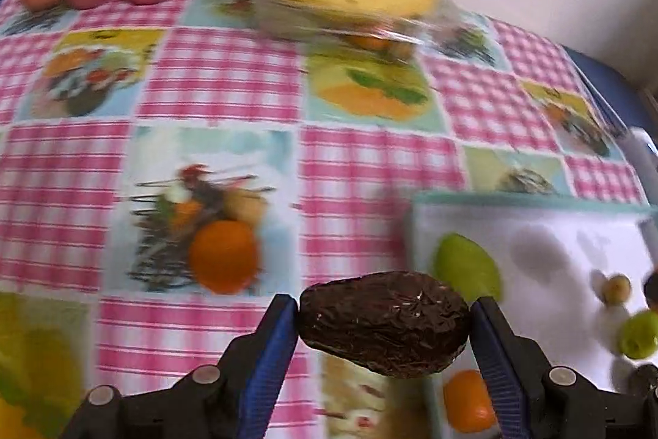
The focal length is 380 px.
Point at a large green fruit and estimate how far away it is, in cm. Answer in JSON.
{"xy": [463, 265], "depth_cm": 20.8}
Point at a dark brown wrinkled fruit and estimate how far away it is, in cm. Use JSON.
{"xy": [391, 323], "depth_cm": 10.6}
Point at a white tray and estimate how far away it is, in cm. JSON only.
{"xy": [551, 248], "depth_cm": 27.8}
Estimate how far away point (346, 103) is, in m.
0.285
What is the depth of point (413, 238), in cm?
21.8
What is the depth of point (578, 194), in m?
0.320
